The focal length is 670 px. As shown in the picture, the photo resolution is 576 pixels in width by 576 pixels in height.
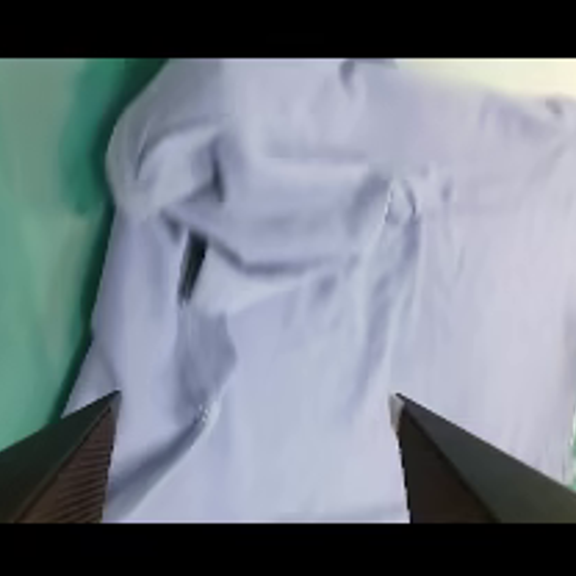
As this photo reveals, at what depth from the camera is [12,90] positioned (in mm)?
262

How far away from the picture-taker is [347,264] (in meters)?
0.405

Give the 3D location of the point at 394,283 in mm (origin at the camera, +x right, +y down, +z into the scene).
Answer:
(71, -3, 445)

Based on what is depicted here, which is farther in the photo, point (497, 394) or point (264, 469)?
point (497, 394)

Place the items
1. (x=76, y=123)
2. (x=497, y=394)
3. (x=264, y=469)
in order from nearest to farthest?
1. (x=76, y=123)
2. (x=264, y=469)
3. (x=497, y=394)

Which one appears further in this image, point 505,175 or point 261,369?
point 505,175

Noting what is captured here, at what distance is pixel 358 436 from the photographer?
0.446 meters

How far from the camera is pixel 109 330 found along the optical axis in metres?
0.300

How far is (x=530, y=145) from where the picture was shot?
1.748ft

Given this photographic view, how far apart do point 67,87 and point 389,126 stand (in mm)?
201

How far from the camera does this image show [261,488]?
15.34 inches

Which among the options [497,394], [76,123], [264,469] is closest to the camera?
[76,123]

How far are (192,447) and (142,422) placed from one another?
3.8 cm

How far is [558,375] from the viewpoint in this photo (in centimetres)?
64.3

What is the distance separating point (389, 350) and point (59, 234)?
0.795ft

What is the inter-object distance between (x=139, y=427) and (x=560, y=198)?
0.429 meters

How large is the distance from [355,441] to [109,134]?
0.852 feet

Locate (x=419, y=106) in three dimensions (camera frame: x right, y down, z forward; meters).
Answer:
(0.083, -0.115, 0.428)

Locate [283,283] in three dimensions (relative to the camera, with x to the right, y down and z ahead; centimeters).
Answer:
(-0.2, -0.2, 37.0)

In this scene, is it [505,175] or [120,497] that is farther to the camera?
[505,175]

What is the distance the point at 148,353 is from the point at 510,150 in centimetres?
33.7

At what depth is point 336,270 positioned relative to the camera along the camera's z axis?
0.399 metres

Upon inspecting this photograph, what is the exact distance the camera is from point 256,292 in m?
0.355
